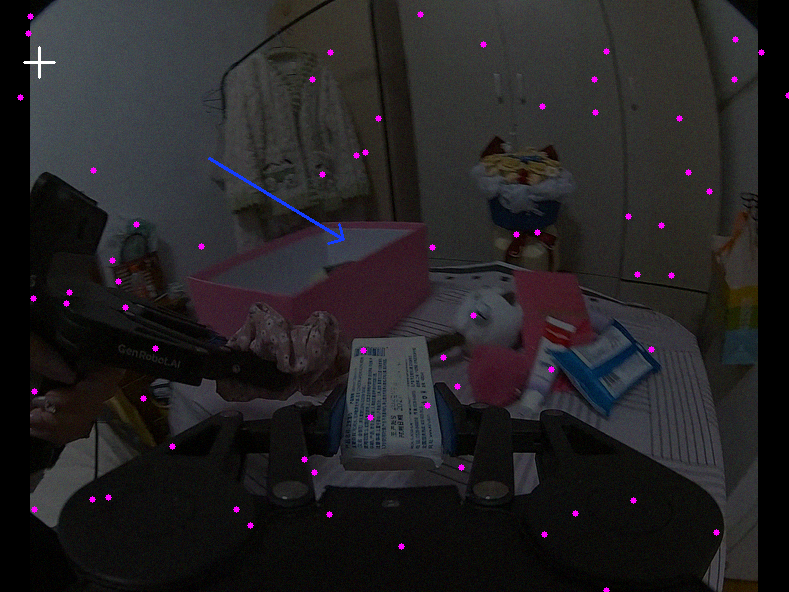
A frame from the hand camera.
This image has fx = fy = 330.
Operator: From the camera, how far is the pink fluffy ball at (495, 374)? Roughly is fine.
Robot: 0.29 metres from the camera.
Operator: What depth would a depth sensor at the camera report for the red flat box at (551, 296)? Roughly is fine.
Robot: 0.39 metres.
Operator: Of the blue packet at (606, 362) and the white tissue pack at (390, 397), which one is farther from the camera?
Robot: the blue packet
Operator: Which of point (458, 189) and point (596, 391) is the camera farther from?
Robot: The farther one is point (458, 189).
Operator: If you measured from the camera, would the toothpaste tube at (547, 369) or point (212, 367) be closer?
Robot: The closer one is point (212, 367).
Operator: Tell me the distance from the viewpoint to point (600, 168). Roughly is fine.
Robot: 0.80 metres.
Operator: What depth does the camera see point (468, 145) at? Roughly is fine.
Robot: 0.99 metres, roughly.
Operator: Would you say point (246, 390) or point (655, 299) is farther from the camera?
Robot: Point (655, 299), by depth.
